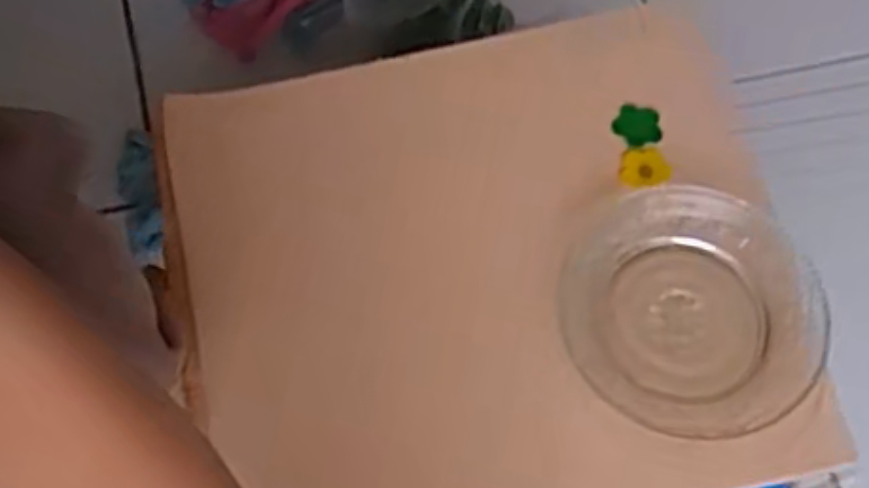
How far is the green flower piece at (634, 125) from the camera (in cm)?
52.3
